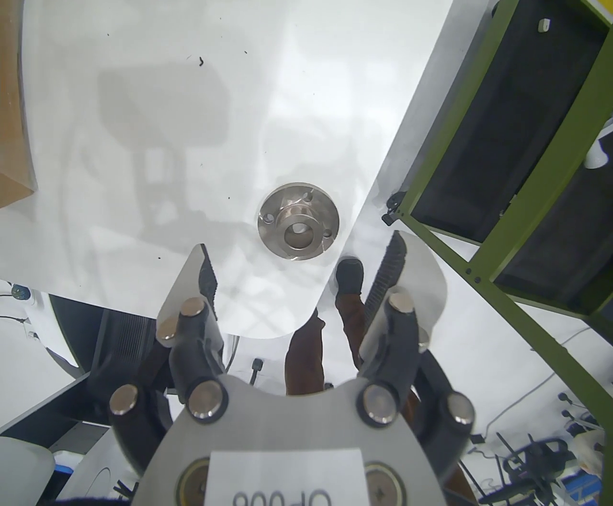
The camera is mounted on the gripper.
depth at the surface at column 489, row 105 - 54.6 cm
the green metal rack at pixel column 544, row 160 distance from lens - 32.7 cm
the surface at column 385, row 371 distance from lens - 6.2 cm
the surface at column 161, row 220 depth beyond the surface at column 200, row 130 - 2.8 cm
